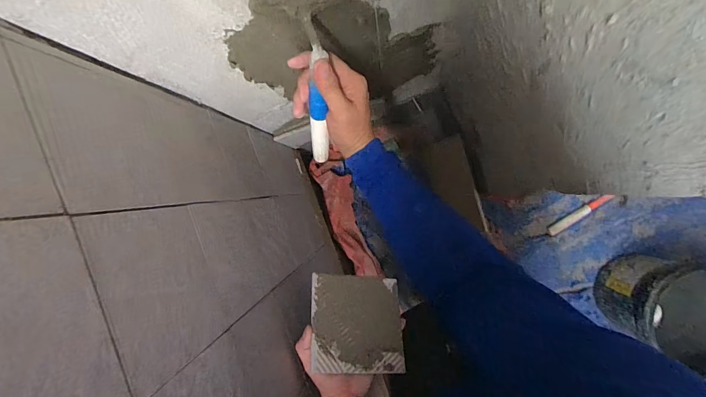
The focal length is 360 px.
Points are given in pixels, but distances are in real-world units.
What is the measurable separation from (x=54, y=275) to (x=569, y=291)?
152.4 centimetres

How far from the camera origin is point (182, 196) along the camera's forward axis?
0.418 metres

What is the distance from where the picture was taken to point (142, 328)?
0.959 ft

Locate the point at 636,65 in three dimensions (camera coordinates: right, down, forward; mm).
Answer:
(246, -115, 312)

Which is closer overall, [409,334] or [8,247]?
[8,247]

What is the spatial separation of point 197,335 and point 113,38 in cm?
29.6

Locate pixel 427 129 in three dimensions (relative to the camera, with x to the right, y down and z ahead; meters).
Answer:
(0.269, -0.248, 1.291)

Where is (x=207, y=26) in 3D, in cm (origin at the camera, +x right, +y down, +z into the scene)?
(-15.3, -18.0, 37.6)

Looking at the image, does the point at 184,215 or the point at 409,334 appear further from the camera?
the point at 409,334

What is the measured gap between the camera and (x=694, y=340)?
1163 mm

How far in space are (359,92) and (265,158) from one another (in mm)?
406

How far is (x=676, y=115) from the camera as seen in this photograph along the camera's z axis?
0.290m

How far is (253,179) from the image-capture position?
678 mm

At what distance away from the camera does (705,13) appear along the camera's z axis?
24.2 cm

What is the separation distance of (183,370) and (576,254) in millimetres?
1423

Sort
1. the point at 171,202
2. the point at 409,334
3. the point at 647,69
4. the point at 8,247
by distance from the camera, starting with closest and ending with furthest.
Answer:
the point at 8,247, the point at 647,69, the point at 171,202, the point at 409,334

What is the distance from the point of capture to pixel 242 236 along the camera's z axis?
1.747 ft

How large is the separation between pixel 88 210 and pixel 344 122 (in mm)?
255

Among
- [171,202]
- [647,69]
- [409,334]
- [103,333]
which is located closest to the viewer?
[103,333]

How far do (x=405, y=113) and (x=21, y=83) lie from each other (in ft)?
3.714

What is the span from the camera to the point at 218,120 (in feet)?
1.939

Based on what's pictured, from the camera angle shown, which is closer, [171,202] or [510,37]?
[171,202]

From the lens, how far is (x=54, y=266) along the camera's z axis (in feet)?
0.781
